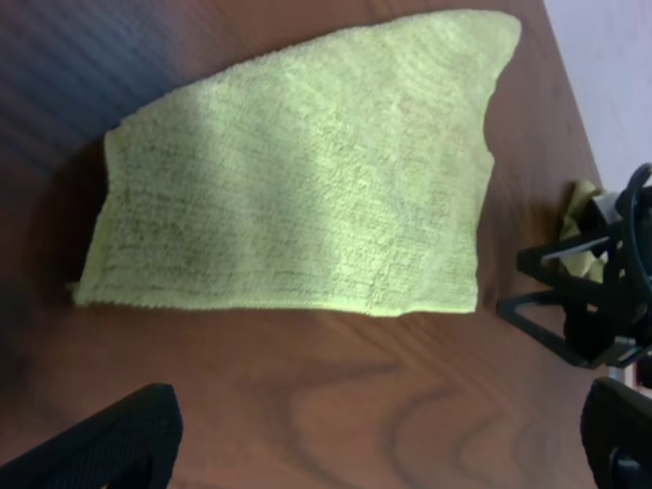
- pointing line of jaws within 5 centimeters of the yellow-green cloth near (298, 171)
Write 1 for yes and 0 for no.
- 1
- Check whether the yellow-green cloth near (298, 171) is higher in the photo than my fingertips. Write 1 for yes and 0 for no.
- 1
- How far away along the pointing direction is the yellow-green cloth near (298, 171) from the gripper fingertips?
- 11.1 centimeters
